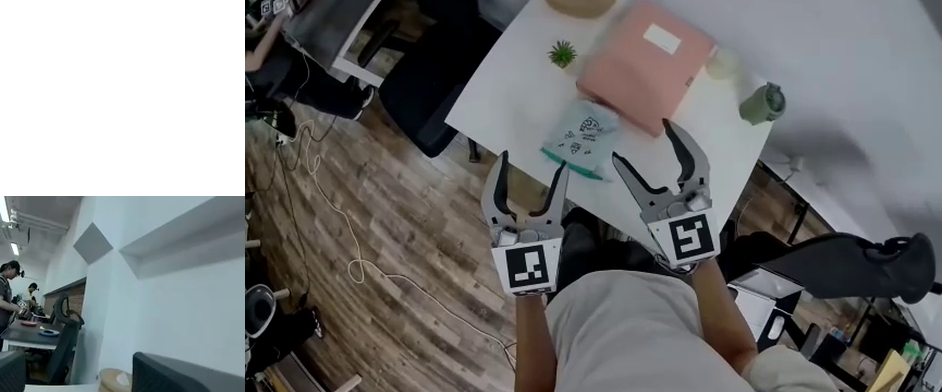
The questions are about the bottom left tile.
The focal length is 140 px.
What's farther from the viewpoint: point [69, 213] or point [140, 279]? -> point [69, 213]
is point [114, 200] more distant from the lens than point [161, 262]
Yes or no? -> yes
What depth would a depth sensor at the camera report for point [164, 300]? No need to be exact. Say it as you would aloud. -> seventy-one centimetres
